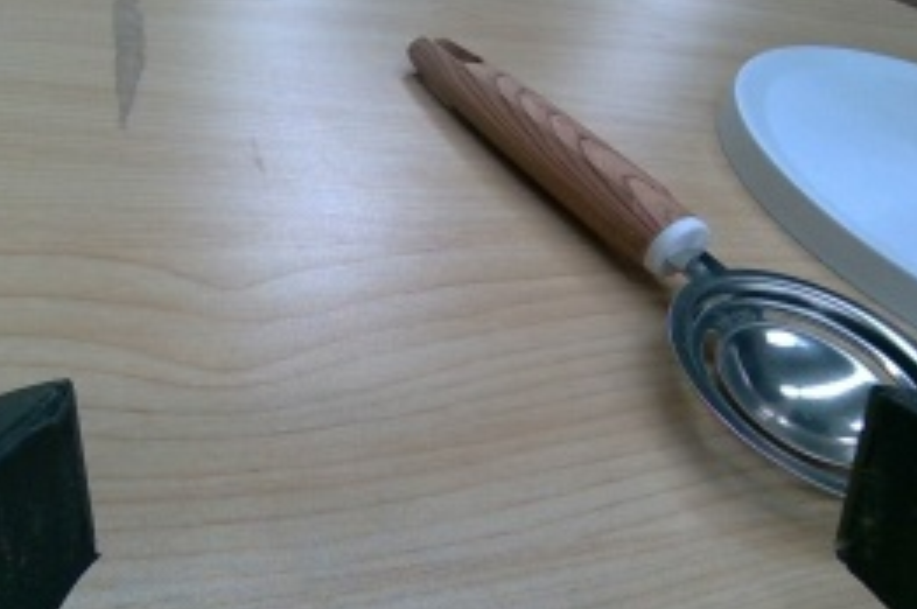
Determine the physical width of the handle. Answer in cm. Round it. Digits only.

2

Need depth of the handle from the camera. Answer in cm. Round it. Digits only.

20

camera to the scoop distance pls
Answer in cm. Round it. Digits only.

18

